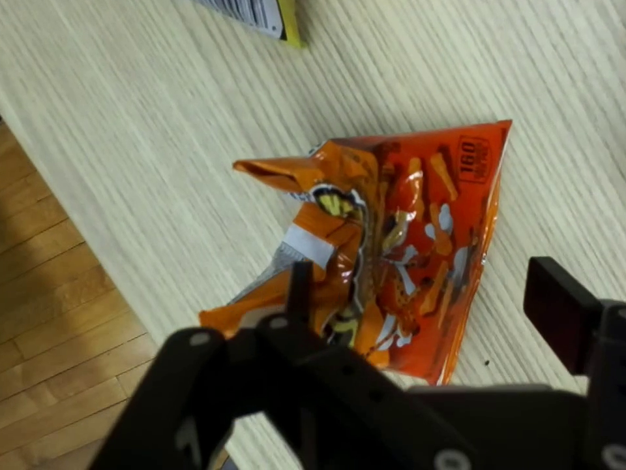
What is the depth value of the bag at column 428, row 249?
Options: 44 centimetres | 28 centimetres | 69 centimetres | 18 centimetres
18 centimetres
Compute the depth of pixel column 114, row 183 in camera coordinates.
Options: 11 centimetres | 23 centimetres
23 centimetres
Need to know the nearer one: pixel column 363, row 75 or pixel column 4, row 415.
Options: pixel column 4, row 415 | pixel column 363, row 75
pixel column 363, row 75
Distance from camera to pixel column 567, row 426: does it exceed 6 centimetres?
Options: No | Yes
Yes
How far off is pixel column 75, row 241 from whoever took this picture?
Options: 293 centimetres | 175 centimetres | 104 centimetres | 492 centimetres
104 centimetres
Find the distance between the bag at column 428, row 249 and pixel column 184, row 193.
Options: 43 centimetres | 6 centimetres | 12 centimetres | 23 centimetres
12 centimetres
